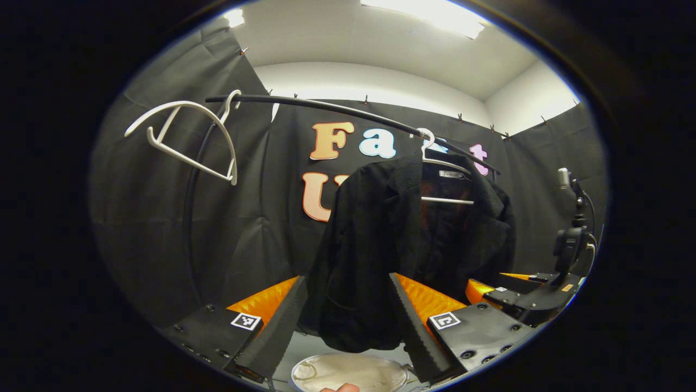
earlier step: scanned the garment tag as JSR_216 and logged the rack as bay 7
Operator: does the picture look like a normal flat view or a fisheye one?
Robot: fisheye, with dark edges
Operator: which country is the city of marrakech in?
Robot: marrakech is in morocco.
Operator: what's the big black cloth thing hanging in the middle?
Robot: a black jacket
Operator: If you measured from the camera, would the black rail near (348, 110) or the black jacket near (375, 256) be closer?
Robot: The black rail
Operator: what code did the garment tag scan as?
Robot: JSR_216
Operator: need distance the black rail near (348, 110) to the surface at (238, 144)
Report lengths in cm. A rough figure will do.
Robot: About 83cm
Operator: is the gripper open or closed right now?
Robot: open
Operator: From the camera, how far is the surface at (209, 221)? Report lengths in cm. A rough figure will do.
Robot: About 63cm
